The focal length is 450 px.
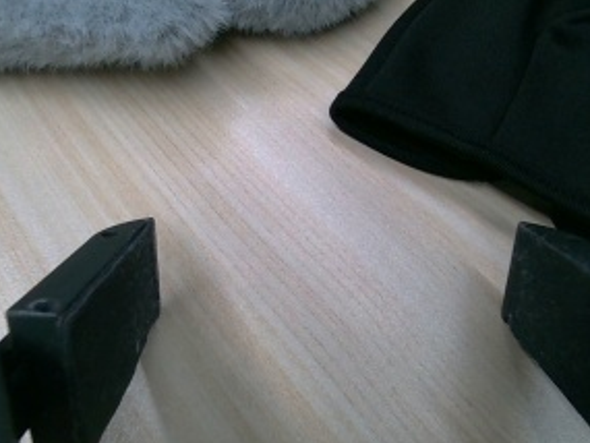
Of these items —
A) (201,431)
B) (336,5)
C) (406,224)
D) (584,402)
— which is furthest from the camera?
(336,5)

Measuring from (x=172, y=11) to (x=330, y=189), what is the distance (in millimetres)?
71

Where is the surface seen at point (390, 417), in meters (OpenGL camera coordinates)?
(0.020, -0.040, -0.094)

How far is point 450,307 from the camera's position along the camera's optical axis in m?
0.105

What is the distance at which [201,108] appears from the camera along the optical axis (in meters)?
0.132

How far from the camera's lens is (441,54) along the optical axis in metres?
0.129

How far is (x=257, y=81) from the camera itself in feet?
0.449

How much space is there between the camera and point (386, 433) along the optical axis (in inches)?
3.65

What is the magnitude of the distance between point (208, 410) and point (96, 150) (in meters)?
0.077

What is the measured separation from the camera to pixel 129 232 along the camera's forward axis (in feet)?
0.256

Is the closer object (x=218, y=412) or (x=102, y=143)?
(x=218, y=412)

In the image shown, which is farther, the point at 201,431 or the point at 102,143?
the point at 102,143

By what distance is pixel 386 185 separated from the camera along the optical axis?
0.395 feet

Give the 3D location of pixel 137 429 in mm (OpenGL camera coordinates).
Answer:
(-32, -43, -93)

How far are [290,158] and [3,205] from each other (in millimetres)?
77

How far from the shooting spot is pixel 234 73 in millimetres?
139

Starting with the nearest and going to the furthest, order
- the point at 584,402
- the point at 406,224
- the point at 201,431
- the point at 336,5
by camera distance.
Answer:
the point at 584,402
the point at 201,431
the point at 406,224
the point at 336,5

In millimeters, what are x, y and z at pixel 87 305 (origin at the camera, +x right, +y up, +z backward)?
(-29, -12, -62)

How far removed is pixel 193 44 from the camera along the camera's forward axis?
0.438 feet

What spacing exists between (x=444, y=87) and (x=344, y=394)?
8.3 centimetres

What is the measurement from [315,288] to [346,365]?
0.019 meters

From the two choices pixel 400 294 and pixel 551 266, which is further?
pixel 400 294

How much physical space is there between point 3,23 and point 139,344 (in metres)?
0.110
